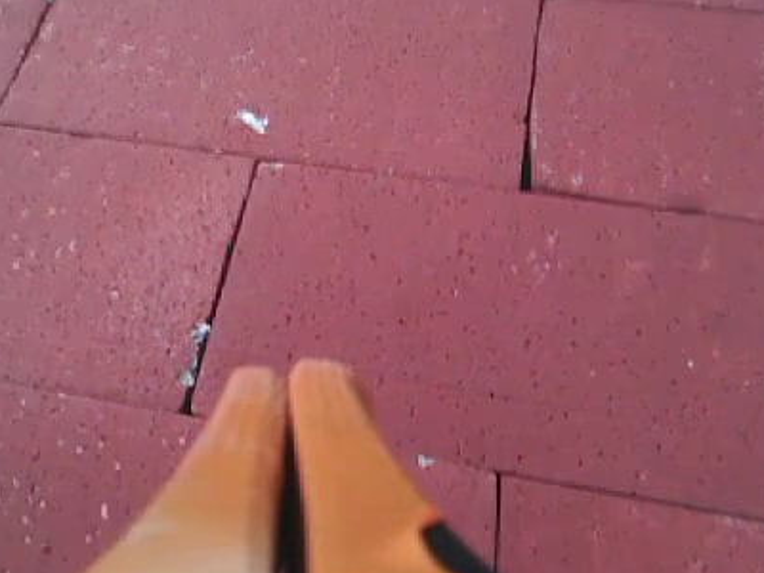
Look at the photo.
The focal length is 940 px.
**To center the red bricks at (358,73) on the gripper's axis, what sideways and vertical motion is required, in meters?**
right by 0.032 m, down by 0.031 m

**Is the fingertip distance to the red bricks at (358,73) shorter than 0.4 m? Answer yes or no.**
yes

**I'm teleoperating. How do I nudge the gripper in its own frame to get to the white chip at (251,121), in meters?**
left by 0.017 m, down by 0.048 m, forward by 0.304 m

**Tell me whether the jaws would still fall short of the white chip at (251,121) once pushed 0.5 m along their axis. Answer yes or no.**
no

